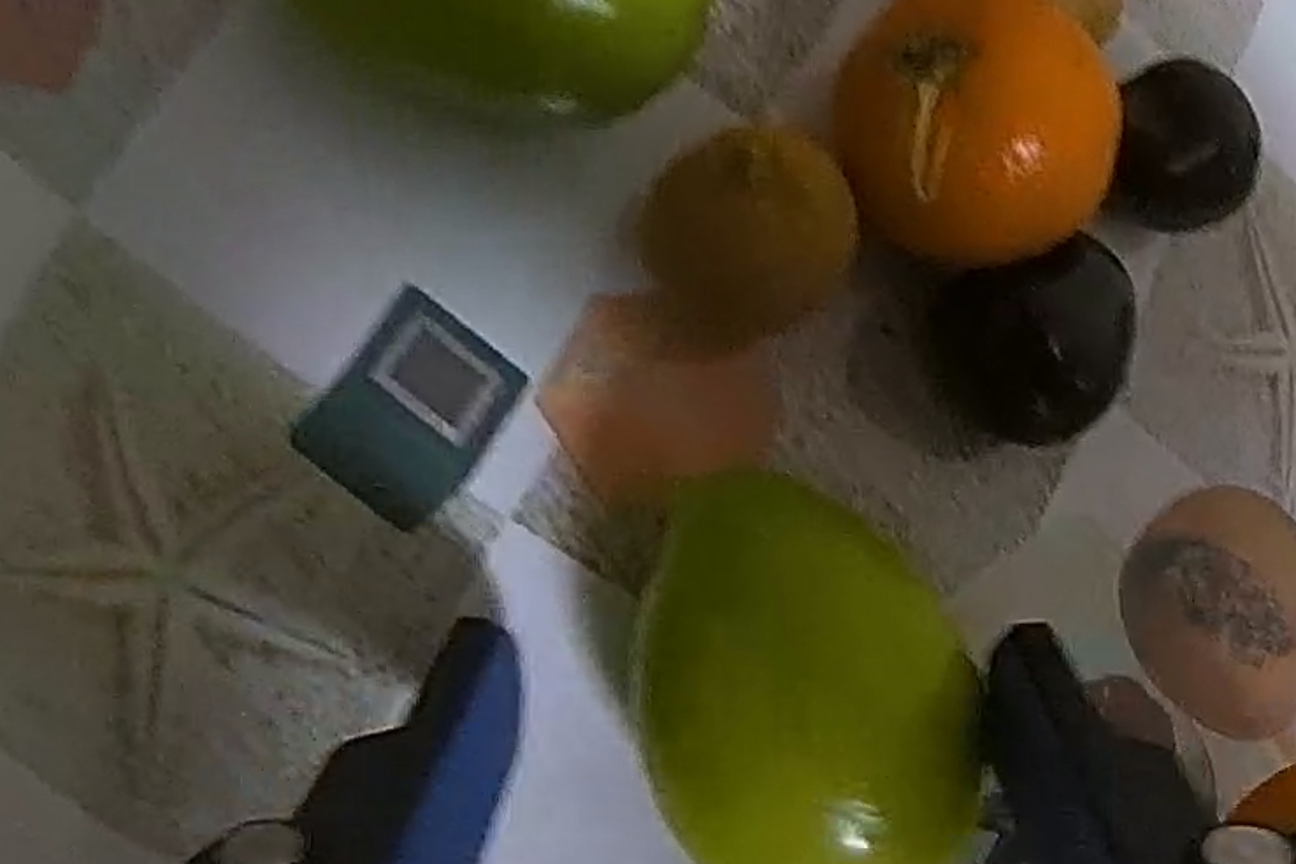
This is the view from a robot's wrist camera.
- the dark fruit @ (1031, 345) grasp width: 2.8 cm
